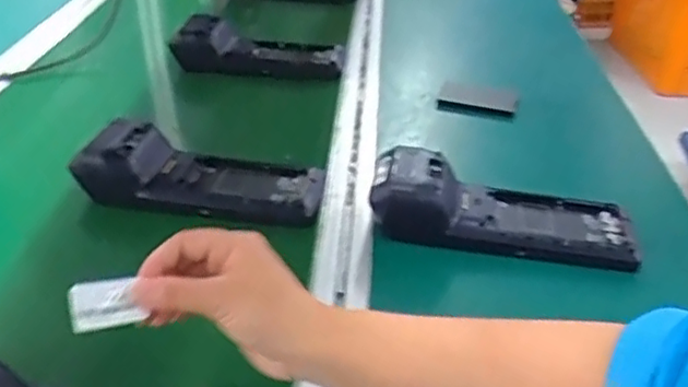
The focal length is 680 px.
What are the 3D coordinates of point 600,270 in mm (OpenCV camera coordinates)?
(206, 62, 544)

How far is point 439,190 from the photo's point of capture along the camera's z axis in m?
0.557

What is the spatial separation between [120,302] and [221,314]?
58 mm

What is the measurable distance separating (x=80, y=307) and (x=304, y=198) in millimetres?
259

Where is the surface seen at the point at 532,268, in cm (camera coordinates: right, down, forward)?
(15.3, 6.1, 55.1)

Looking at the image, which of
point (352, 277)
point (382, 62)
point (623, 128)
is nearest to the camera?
point (352, 277)

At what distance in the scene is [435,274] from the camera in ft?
1.858

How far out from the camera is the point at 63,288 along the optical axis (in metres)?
0.647

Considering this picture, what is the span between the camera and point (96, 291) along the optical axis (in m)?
0.377

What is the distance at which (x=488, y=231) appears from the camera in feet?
1.813

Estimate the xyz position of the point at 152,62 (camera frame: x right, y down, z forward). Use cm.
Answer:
(-37.1, -25.3, 131.0)

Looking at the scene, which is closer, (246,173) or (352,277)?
(352,277)

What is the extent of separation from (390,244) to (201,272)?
0.212 metres

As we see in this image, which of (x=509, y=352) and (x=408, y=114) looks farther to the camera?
(x=408, y=114)

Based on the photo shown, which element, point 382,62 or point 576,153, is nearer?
point 576,153

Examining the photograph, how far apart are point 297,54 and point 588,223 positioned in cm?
44.9

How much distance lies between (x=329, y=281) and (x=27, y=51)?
0.526 m

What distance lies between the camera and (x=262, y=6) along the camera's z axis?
1123 mm

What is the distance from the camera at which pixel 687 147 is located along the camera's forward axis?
2043 mm

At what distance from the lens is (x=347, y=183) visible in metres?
0.651

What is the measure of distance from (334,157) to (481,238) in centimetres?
20.5

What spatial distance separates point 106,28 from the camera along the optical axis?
0.860m

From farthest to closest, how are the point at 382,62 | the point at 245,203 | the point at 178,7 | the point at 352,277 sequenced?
the point at 178,7
the point at 382,62
the point at 245,203
the point at 352,277
